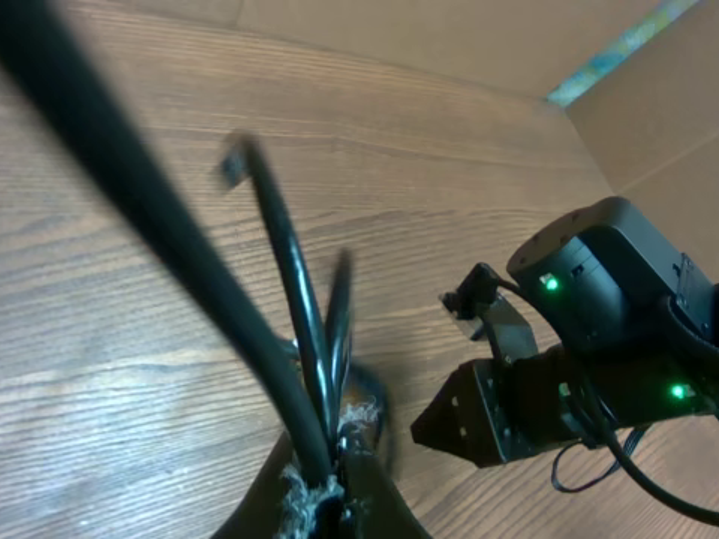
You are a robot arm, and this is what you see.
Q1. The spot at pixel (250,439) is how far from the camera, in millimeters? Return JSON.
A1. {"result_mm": 358}

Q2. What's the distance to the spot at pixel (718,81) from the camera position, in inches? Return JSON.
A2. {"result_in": 32.7}

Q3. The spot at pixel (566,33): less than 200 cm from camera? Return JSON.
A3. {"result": true}

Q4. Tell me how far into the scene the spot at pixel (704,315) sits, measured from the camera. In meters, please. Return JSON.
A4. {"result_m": 0.251}

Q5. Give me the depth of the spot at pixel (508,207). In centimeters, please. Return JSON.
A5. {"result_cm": 72.1}

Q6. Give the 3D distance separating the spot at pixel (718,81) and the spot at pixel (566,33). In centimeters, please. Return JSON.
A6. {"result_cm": 26.0}

